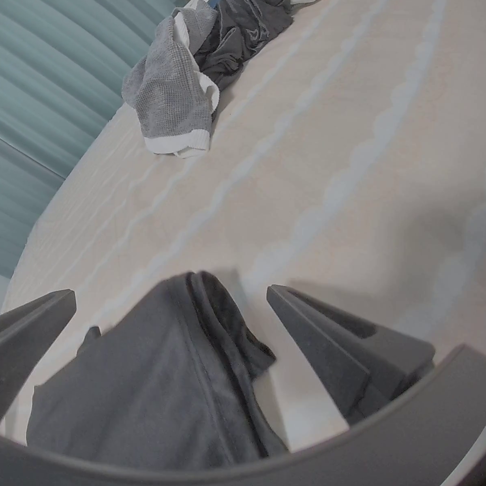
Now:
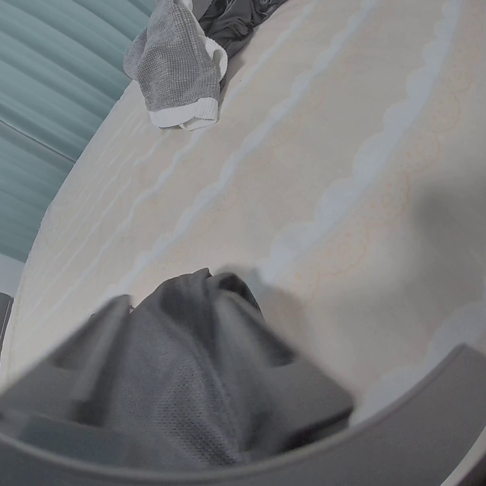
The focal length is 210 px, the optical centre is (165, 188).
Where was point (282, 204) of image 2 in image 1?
[263, 228]
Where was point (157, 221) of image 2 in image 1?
[153, 242]
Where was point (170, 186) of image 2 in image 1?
[164, 209]
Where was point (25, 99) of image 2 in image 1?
[20, 114]
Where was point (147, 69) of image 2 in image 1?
[145, 99]
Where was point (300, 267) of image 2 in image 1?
[278, 280]
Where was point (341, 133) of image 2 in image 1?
[314, 167]
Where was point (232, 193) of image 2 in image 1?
[221, 217]
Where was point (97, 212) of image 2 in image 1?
[91, 231]
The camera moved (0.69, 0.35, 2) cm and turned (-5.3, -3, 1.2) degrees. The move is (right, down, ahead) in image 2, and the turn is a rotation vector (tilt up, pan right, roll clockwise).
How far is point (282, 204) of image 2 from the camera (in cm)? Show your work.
In image 1: (263, 228)
Lens distortion: too large to triangulate
Estimated depth ≈ 10.4 cm
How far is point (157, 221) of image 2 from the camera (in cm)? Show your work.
In image 1: (153, 242)
Lens distortion: small
With the camera's turn undone = (153, 242) rotated by (5.3, 3, -1.2) degrees = (165, 222)
Parallax in x = 165 − 157 = 8 px, too small to triangulate
Estimated depth ≈ 19.5 cm
